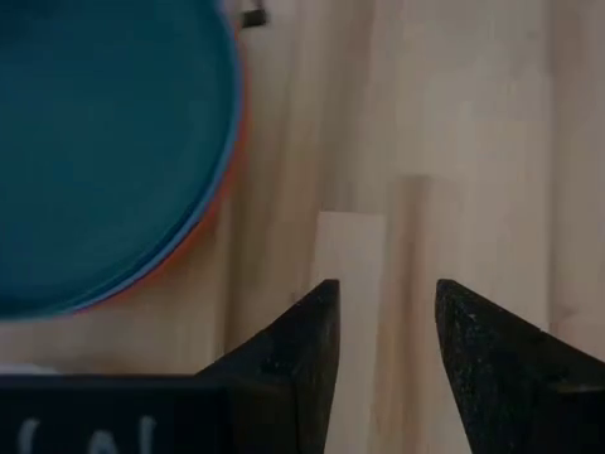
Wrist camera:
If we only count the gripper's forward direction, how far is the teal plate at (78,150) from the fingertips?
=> 99 millimeters more.
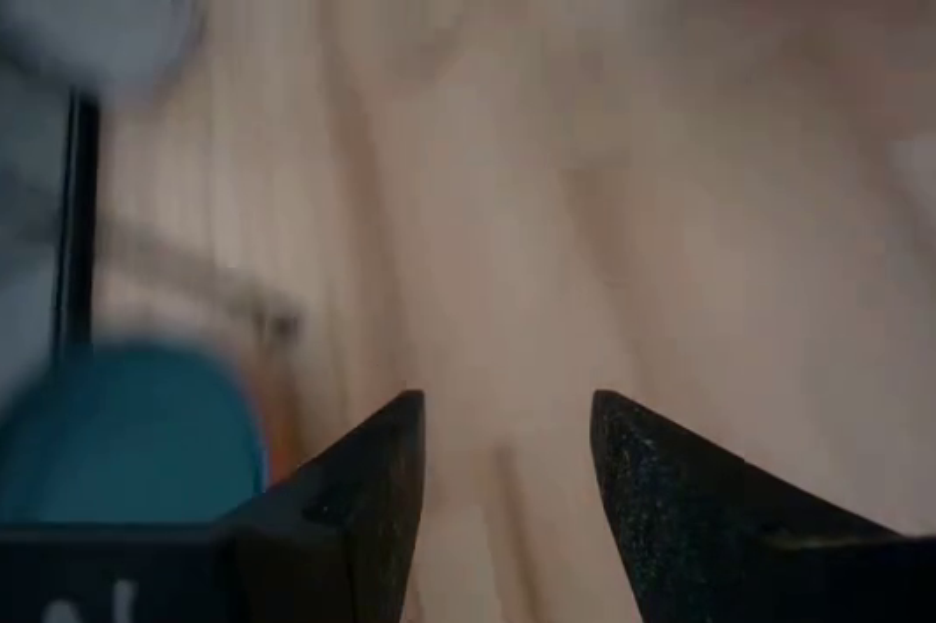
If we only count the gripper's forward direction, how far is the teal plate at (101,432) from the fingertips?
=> 157 millimeters more.
